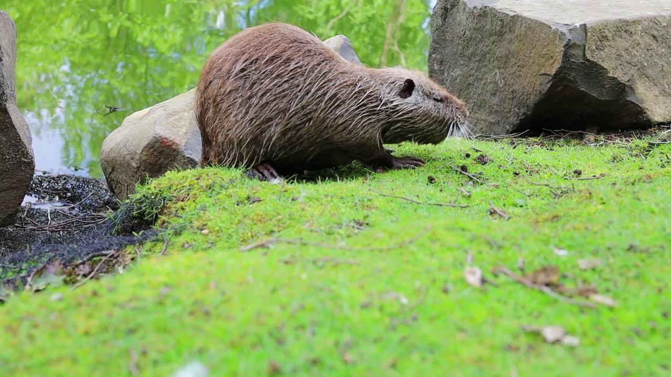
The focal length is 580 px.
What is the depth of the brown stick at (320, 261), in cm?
233.2
